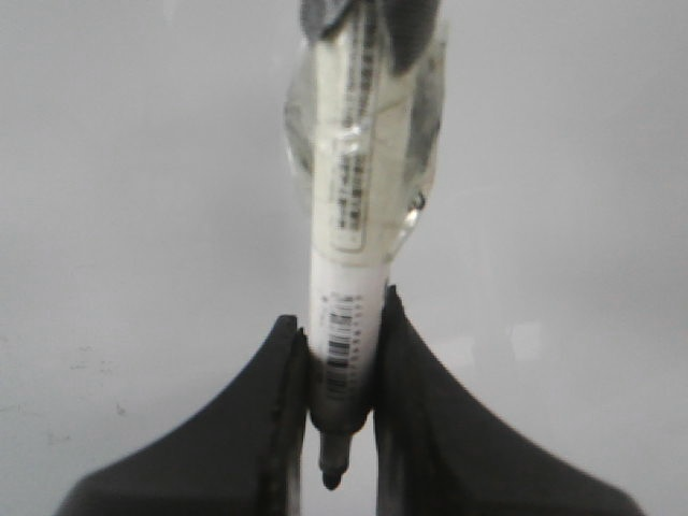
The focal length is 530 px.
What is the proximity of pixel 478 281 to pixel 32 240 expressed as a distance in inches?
6.09

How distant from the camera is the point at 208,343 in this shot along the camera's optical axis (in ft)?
0.641

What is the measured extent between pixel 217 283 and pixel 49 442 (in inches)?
3.74

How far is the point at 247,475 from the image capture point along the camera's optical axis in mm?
61

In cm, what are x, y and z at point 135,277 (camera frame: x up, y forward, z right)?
(-1.5, 18.0, -7.1)

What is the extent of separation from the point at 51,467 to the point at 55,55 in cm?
15.8

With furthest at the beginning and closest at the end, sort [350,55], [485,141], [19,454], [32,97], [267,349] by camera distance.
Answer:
[19,454] → [485,141] → [32,97] → [267,349] → [350,55]

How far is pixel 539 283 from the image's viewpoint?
206 millimetres

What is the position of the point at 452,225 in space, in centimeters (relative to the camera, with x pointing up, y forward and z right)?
(0.3, 18.9, 3.8)

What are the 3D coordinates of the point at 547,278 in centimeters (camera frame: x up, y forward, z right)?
(-1.7, 20.5, 7.9)

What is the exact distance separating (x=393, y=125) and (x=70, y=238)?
0.130m

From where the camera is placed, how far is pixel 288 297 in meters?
0.192

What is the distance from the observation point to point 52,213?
16.7 cm

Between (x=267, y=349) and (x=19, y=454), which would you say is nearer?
(x=267, y=349)

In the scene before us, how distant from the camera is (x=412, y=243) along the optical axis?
0.623ft

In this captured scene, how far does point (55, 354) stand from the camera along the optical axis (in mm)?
188

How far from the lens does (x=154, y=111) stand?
15.8 centimetres

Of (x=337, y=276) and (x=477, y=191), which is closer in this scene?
(x=337, y=276)

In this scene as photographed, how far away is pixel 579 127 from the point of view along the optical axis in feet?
0.589

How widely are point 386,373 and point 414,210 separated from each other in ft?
0.106

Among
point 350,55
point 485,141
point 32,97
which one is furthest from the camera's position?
point 485,141

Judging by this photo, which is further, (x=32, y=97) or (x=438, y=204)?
(x=438, y=204)

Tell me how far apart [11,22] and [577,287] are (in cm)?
20.8
